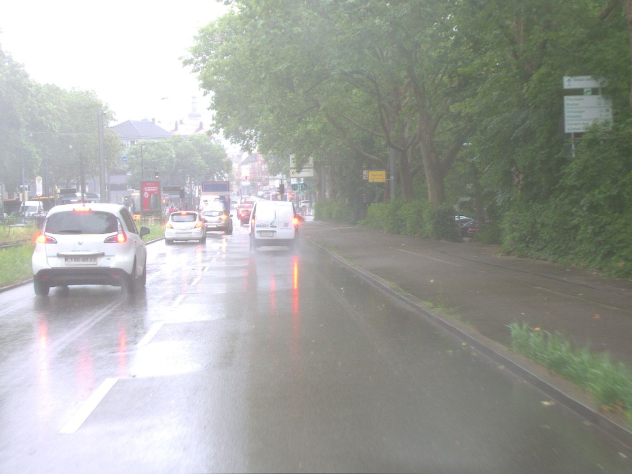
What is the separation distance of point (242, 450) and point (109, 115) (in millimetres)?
45373

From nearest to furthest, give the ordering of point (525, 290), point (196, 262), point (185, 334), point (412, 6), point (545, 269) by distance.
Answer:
point (185, 334) < point (525, 290) < point (545, 269) < point (412, 6) < point (196, 262)

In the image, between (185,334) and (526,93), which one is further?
(526,93)

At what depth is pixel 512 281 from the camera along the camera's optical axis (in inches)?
949

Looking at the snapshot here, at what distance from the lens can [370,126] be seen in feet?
256

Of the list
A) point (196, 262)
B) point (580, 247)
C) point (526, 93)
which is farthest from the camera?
point (196, 262)

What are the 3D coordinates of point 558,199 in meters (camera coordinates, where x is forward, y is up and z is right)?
(33.54, 0.92, 6.00)

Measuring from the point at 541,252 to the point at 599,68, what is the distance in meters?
5.84

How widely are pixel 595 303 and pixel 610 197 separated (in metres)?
8.40

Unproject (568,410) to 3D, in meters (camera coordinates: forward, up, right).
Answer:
(10.26, -1.31, 1.91)

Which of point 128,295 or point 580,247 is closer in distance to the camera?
point 128,295

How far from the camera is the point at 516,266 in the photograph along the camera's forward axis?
29483 millimetres

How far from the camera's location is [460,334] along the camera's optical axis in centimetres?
1618

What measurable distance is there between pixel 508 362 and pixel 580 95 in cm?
1666

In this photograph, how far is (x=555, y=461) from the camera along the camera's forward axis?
26.6ft

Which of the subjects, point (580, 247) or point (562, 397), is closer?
point (562, 397)

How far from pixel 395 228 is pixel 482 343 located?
5822cm

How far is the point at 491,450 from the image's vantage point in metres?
8.43

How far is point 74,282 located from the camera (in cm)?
2344

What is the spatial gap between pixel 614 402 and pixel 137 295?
14936 millimetres

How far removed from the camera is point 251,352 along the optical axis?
14342 millimetres

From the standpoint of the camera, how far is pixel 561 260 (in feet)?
97.9

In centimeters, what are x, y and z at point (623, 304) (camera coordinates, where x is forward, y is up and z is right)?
(1817, -89, 412)
